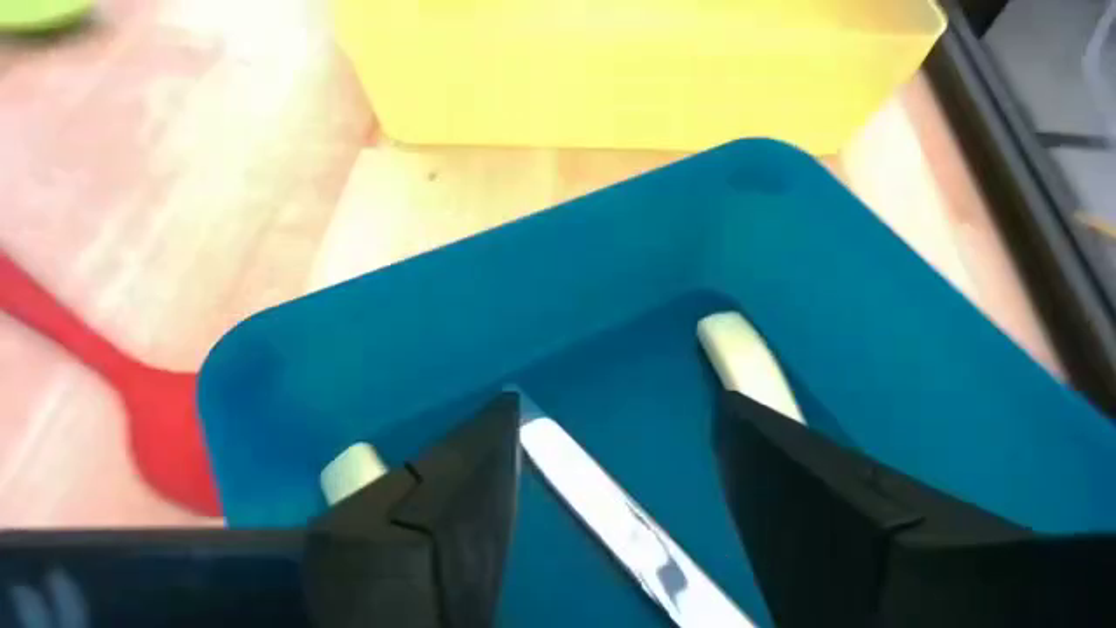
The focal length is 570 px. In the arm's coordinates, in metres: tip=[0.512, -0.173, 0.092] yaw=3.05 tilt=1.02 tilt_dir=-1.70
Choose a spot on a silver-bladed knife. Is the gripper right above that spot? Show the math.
Silver-bladed knife: at (602, 508)
Where the gripper would land: (577, 546)
Error right in the image: about 0.008 m
Error up in the image: about 0.010 m
Image right, in the arm's axes = (cos(yaw), sin(yaw)) = (cos(3.05), sin(3.05)) = (-0.996, 0.091)
Image up, in the arm's axes = (-sin(yaw), cos(yaw)) = (-0.091, -0.996)
Move = error right * image right + error up * image up = 0.008 * (-0.996, 0.091) + 0.010 * (-0.091, -0.996) = (-0.009, -0.009) m
Goal = tip + move = (0.512, -0.173) + (-0.009, -0.009) = (0.503, -0.182) m
Length of the move = sqrt((-0.009)^2 + (-0.009)^2) = 0.013 m
Lined up (within 0.02 m)? 0.013 < 0.02, so yes
